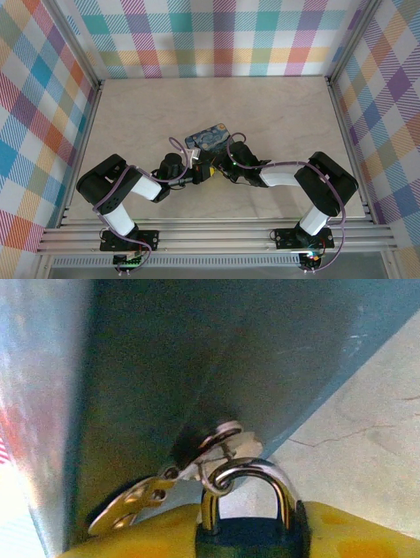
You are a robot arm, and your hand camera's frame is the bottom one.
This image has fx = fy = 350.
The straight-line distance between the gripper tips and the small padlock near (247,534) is 0.5 inches.
